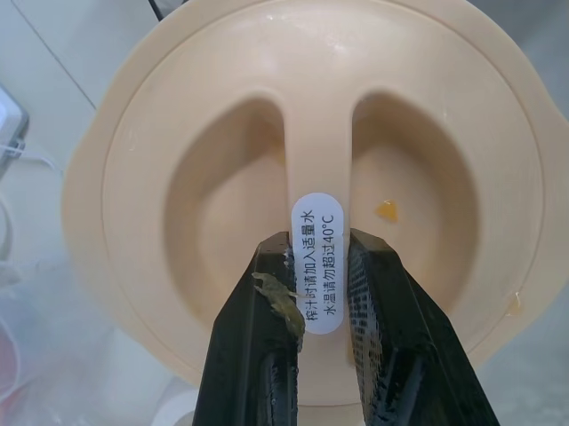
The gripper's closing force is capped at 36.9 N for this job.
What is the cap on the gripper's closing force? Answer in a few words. 36.9 N
Does pixel (183, 256) lie farther from the camera than the cream round lid at (302, 169)? Reply YES or NO. YES
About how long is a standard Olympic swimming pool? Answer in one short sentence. A standard Olympic swimming pool is 50 metres long.
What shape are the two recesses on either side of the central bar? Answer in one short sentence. Each recess is roughly a half-oval.
What's the camera's distance to pixel (532, 116)? Answer in a sentence. Pixel (532, 116) sits about 8.9 centimeters away.
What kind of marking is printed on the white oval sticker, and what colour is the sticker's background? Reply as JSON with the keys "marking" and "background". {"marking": "Chinese text", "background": "white"}
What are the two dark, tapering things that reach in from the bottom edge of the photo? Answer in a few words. the gripper's fingers
